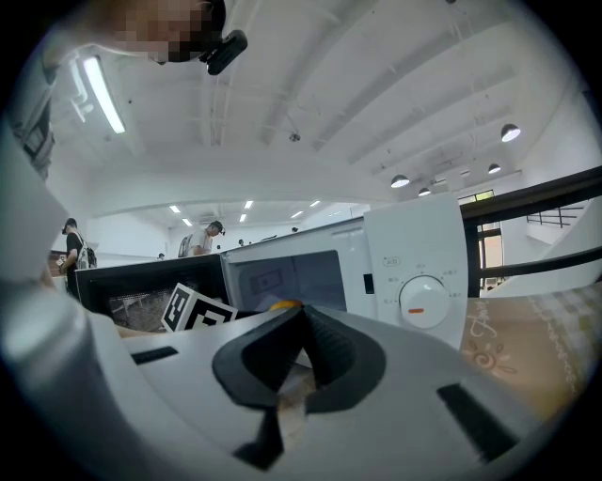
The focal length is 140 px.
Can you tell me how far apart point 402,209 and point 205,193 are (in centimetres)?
321.4

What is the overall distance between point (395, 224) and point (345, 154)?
16.647 feet

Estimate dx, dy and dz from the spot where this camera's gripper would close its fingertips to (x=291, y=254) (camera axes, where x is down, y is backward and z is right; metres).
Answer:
(-0.029, -0.098, -0.008)

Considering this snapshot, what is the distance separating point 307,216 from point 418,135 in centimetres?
500.6

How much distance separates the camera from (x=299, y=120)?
8.651 feet

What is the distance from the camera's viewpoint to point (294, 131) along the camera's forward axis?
2.87m

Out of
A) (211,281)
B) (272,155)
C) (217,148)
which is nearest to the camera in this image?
(211,281)

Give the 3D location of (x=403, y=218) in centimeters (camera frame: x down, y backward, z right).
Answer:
(-1.5, -9.9, 8.3)

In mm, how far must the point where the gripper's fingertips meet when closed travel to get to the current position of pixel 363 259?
90

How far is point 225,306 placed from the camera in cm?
16.5

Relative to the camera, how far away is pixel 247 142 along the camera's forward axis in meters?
2.88

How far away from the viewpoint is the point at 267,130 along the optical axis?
8.928 feet

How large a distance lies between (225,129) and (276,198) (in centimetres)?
190.3

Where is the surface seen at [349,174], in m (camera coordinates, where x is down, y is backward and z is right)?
(-2.183, -4.496, 1.652)

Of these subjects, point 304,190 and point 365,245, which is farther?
point 304,190

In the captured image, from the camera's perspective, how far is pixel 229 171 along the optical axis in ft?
8.90

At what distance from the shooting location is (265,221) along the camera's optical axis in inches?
245.85

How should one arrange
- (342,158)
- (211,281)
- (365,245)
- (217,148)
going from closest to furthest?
(365,245) < (211,281) < (217,148) < (342,158)

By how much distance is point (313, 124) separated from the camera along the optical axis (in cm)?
281.4

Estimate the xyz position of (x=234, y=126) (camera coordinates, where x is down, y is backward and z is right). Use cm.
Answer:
(-231.3, -232.8, -138.6)

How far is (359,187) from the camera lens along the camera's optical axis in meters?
4.71

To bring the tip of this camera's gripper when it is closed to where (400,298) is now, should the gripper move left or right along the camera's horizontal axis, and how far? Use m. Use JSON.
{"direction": "right", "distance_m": 0.093}

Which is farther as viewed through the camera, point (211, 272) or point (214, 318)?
point (211, 272)

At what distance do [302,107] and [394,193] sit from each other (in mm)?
6076

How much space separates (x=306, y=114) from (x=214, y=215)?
5.11 metres

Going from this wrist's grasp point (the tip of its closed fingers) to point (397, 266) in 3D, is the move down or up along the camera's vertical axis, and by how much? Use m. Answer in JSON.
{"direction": "up", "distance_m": 0.029}
